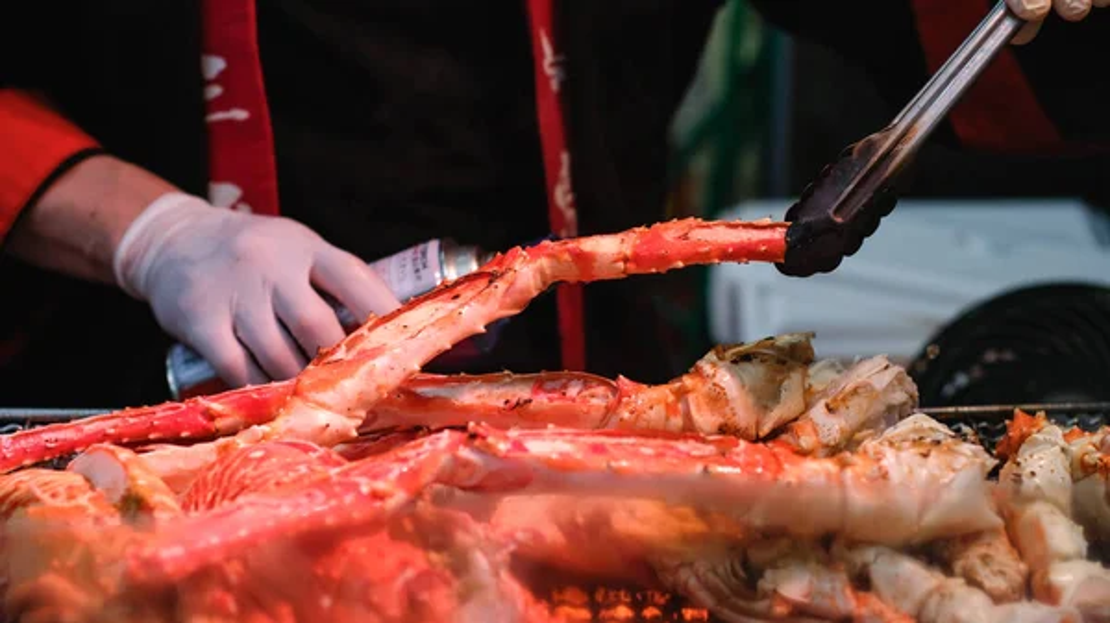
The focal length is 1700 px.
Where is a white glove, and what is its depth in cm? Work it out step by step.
Location: (243, 285)
Edge pixels: (117, 248), (394, 307)
Size in the image = √((394 - 117)² + (307 - 248)²) = 283 px
Physical size ≈ 17.0 cm
Depth = focal length × physical size / size in the image = 1700 × 17.0 / 283 = 102.1 cm
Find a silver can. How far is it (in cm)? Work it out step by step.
Location: (393, 272)
Edge pixels: (171, 383), (493, 254)
Size in the image = √((493 - 171)² + (383 - 254)²) = 347 px
Physical size ≈ 20.2 cm
Depth = focal length × physical size / size in the image = 1700 × 20.2 / 347 = 99.0 cm
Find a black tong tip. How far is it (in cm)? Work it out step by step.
Location: (833, 217)
Edge pixels: (790, 276), (870, 146)
Size in the image = √((870 - 790)² + (276 - 146)²) = 153 px
Physical size ≈ 7.4 cm
Depth = focal length × physical size / size in the image = 1700 × 7.4 / 153 = 82.2 cm
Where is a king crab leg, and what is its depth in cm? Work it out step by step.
Location: (618, 470)
Edge pixels: (130, 559), (988, 470)
Size in the image = √((988 - 130)² + (559 - 470)²) = 863 px
Physical size ≈ 37.5 cm
Depth = focal length × physical size / size in the image = 1700 × 37.5 / 863 = 73.9 cm
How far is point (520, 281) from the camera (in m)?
0.847
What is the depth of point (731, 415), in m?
0.838
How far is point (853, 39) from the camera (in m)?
1.204
